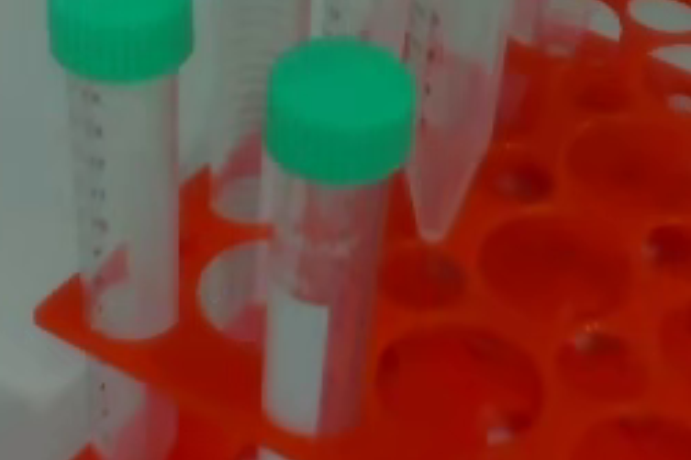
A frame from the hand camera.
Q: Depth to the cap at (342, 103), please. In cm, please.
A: 22.3 cm
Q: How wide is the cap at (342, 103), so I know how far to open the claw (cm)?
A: 1.9 cm
